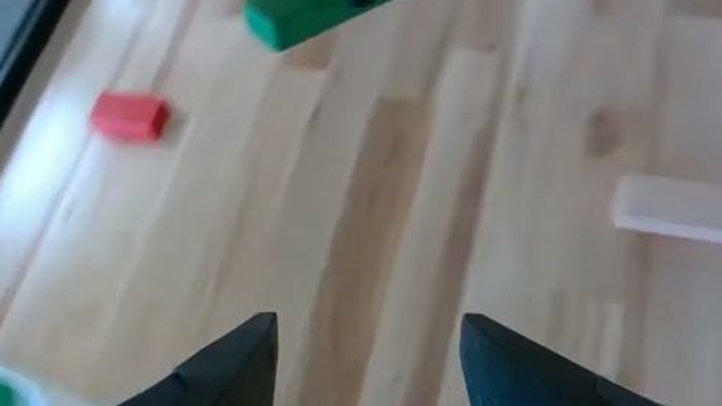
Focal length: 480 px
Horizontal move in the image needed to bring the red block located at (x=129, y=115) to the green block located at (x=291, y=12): right.
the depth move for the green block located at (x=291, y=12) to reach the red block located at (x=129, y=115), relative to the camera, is farther
